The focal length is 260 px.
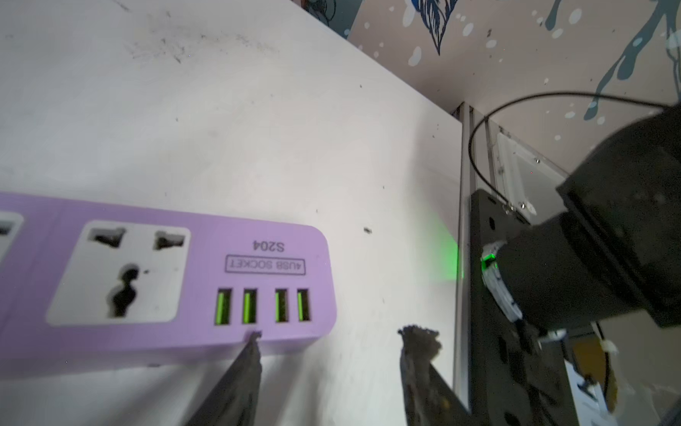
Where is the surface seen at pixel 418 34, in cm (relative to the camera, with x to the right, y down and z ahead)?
(11.8, -25.6, 39.3)

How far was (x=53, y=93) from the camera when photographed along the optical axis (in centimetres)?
13.6

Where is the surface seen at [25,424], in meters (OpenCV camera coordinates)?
(-0.101, 0.063, 0.080)

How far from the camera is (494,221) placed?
0.249m

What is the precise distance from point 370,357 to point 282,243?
77 millimetres

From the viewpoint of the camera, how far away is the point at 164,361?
9.7 centimetres

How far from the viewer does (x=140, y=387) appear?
96 millimetres

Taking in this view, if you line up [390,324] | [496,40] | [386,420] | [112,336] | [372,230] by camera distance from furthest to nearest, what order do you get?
[496,40] > [372,230] > [390,324] > [386,420] > [112,336]

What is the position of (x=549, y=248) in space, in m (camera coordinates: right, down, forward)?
(0.128, 0.020, 0.167)

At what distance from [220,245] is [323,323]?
0.051 meters

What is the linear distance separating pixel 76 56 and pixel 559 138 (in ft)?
1.932

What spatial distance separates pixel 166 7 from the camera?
0.221 metres

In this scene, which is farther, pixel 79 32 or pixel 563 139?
pixel 563 139

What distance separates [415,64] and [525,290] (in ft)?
1.202

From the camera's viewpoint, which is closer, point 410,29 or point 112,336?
point 112,336

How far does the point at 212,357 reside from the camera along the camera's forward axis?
4.11 inches

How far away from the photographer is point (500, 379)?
0.159m

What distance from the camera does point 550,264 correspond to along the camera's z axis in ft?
0.539

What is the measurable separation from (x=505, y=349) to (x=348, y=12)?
1.488 feet

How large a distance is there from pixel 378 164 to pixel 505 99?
0.316 meters

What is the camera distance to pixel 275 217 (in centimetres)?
16.0

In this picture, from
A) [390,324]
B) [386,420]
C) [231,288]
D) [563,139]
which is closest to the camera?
[231,288]

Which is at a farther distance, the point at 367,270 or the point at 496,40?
the point at 496,40
